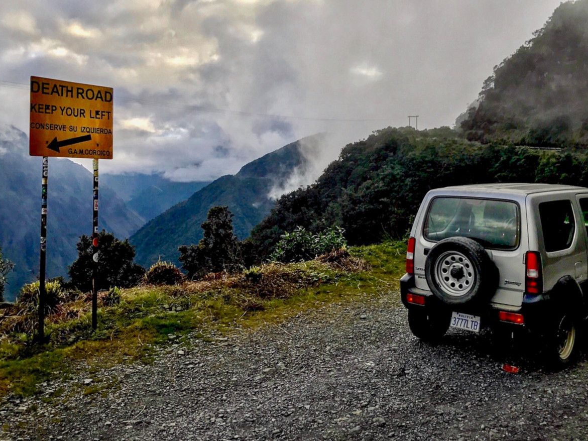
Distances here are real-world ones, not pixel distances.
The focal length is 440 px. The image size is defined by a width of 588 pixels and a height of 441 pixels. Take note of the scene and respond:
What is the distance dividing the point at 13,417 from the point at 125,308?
2.90m

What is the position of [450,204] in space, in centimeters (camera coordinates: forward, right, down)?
(493, 177, -18)

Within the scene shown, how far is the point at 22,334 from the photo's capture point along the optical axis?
5642 mm

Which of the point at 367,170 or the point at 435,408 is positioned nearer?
the point at 435,408

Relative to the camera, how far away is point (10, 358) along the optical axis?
5.14 metres

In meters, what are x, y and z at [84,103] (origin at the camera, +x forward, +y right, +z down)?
(5.55, -2.60, -1.46)

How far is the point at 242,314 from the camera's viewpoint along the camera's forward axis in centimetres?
692

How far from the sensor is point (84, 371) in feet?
16.3

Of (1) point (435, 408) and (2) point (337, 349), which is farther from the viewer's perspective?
(2) point (337, 349)

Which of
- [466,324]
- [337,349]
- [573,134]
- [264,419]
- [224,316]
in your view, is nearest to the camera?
[264,419]

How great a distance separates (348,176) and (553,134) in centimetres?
2173

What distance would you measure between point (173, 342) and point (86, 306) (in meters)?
1.99

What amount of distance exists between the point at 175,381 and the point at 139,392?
1.24 feet

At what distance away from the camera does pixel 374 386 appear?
4435 millimetres

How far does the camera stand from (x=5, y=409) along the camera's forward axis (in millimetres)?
4190

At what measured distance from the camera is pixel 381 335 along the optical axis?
592 cm

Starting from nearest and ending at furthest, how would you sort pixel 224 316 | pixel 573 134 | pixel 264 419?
pixel 264 419 → pixel 224 316 → pixel 573 134

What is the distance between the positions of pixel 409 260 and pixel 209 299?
3.69 metres

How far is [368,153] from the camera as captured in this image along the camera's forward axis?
48.3 meters

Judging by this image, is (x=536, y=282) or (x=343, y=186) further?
(x=343, y=186)

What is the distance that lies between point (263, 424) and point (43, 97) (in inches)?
171

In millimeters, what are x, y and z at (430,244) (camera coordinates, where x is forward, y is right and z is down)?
(4960, 1559, 272)

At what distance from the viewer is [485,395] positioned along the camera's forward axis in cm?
416
